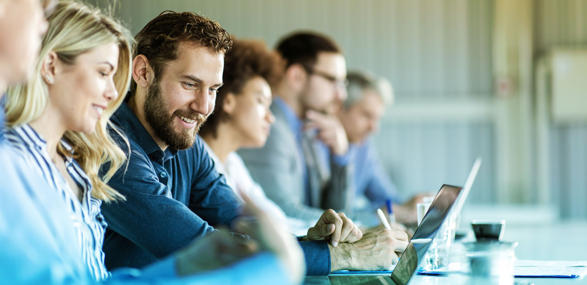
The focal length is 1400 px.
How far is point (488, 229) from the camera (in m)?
2.562
